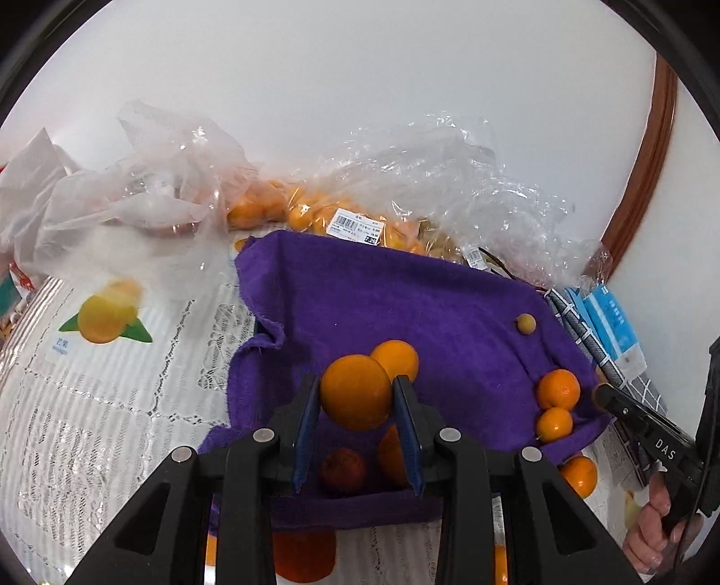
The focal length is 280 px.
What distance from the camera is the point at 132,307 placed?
15.8cm

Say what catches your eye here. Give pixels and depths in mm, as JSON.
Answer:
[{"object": "purple towel", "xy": [405, 296], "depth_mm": 262}, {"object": "plastic bag", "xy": [450, 179], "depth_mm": 346}, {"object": "barcode label", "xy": [355, 223], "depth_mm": 301}]

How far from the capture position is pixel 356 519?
0.299ft

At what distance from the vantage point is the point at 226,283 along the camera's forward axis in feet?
0.692

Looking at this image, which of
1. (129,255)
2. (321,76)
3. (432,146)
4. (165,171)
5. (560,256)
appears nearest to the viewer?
(165,171)

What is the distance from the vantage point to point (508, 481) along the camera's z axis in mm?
62

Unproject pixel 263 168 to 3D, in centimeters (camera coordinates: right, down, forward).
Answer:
(-12.3, -19.4, 32.3)

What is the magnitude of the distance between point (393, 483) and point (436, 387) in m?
0.084

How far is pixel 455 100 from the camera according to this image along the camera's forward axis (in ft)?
0.951

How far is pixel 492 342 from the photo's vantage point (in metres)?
0.252

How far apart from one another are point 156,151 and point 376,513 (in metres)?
0.239

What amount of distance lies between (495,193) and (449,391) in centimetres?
33.1

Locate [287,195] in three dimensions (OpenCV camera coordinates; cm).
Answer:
(-8.1, -13.9, 30.3)

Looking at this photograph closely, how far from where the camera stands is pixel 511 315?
0.973ft

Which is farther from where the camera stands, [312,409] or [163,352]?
[163,352]

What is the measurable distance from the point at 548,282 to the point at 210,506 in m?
0.470

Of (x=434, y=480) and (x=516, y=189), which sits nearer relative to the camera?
(x=434, y=480)

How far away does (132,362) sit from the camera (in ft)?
0.436
